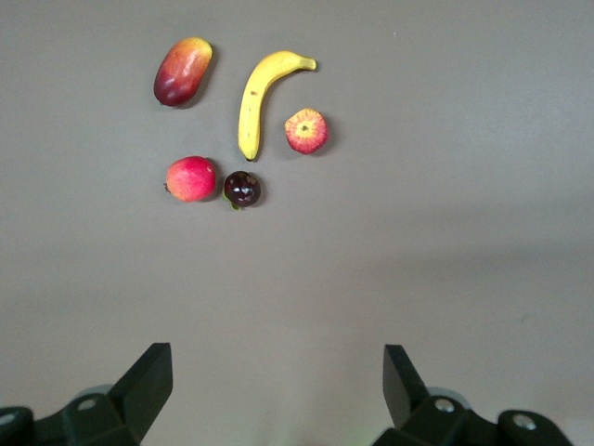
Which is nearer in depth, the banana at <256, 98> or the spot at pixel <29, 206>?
The banana at <256, 98>
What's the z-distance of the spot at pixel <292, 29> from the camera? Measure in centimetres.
58.9 cm
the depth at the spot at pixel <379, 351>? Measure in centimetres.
65.7 cm
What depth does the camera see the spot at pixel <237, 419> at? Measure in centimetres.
70.5 cm
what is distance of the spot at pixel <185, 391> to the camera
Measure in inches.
27.8 in
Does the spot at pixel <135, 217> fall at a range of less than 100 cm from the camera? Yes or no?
Yes
